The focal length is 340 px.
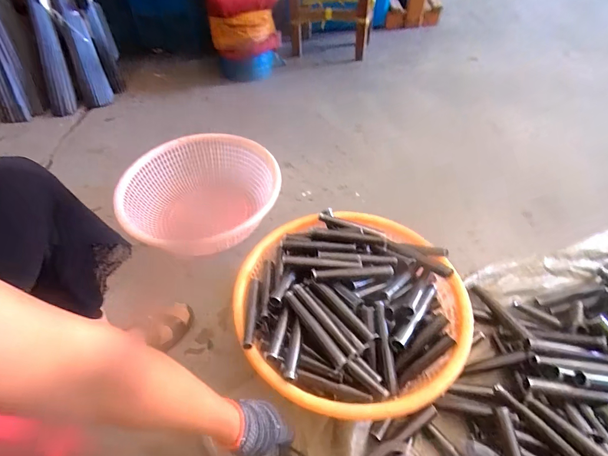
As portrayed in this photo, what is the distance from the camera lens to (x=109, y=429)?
1.752 ft

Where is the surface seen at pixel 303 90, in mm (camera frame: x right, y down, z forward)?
(-6, -553, 1377)

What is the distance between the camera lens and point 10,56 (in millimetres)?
1158

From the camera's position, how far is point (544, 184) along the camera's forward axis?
39.19 inches

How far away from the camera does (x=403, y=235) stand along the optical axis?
0.74 meters

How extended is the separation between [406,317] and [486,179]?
64.6 cm

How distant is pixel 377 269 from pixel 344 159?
535mm

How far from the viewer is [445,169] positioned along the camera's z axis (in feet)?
3.54

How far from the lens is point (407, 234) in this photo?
29.10 inches

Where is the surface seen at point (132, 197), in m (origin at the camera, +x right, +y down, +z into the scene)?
(-0.442, -0.079, 0.839)

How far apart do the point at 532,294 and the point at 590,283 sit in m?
0.11

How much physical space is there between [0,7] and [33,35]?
0.11 metres

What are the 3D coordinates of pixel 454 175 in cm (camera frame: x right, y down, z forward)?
(43.9, -15.4, 105.1)

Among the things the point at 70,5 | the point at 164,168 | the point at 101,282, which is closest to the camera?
the point at 101,282

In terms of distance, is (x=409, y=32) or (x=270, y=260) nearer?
(x=270, y=260)

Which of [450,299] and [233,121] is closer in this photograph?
[450,299]

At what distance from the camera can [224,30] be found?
4.155 ft

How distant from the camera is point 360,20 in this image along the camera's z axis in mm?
1364

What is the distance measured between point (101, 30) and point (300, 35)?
0.80 m

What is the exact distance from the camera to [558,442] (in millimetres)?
531

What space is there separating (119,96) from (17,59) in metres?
0.36

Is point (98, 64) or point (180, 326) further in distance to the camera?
point (98, 64)

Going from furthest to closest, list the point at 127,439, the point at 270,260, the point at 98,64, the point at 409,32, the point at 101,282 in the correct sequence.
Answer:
the point at 409,32 → the point at 98,64 → the point at 270,260 → the point at 127,439 → the point at 101,282
